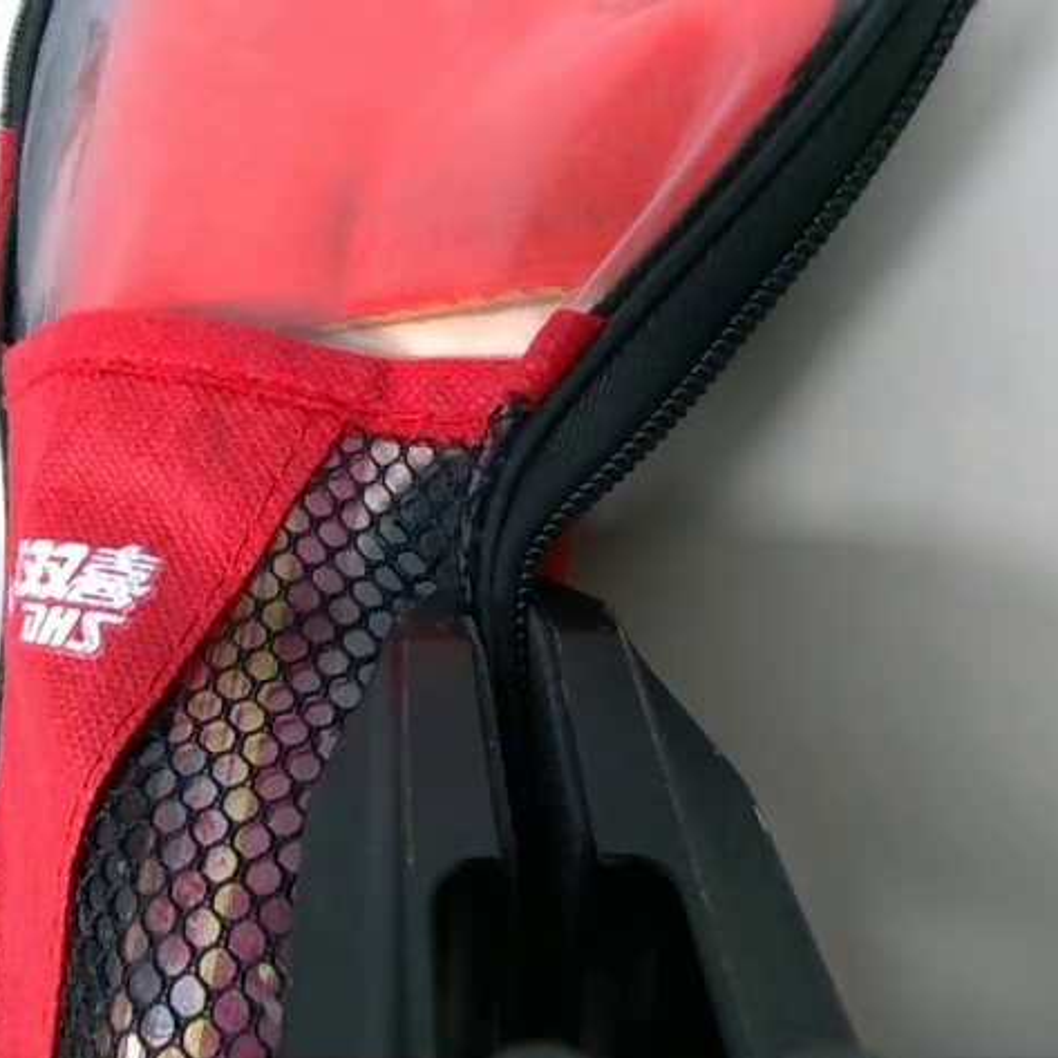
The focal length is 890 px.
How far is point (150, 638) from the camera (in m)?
0.102
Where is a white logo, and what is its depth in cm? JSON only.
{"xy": [77, 591], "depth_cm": 10.9}
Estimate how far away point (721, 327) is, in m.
0.084
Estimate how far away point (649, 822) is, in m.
0.063
